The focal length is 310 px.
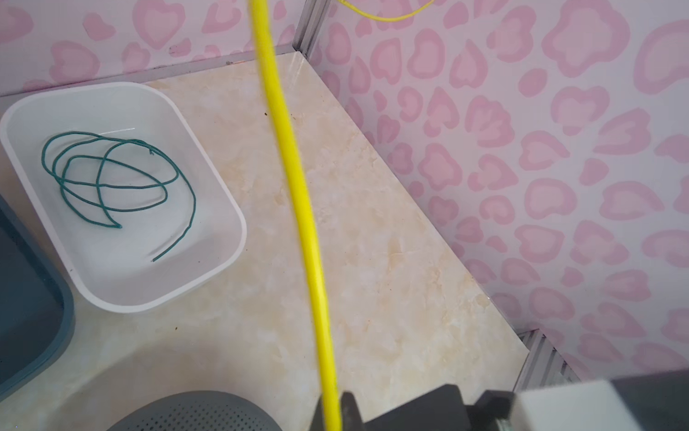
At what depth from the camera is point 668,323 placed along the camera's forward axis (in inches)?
18.64

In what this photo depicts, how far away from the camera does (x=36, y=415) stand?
253mm

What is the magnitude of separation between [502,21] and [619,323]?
0.486 meters

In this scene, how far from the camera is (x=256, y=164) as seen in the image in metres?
0.477

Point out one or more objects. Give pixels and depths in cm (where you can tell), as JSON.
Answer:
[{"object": "wire", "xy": [301, 198]}, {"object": "green cord", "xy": [115, 182]}, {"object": "white tray", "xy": [125, 88], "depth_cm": 36.3}]

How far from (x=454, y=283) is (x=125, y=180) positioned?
1.723 ft

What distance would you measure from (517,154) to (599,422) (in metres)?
0.522

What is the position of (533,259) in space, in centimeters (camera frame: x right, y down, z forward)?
(34.1, 7.6, 56.8)

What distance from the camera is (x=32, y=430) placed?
9.78 inches

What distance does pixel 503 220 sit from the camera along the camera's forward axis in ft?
1.883

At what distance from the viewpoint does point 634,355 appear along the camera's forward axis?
519 mm

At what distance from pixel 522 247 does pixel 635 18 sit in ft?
1.077

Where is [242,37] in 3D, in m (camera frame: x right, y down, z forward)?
(-0.187, -0.301, 0.573)

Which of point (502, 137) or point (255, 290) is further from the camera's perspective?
point (502, 137)

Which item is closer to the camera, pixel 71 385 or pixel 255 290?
pixel 71 385

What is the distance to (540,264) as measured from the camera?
1.842 feet

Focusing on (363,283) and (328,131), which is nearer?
(363,283)

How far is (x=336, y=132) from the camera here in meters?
0.590
